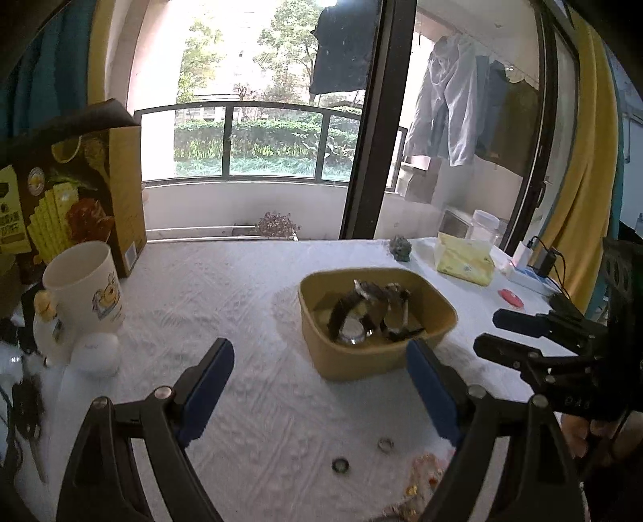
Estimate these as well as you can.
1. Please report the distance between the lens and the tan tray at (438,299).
That's 27.1 cm.
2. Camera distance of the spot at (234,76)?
131.9 cm from the camera.
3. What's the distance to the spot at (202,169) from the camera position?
It's 167.3 cm away.
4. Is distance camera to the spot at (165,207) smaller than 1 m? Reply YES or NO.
NO
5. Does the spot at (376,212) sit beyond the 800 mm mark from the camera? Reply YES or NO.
NO
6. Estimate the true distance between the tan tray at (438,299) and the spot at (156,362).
It comes to 31.9 cm.
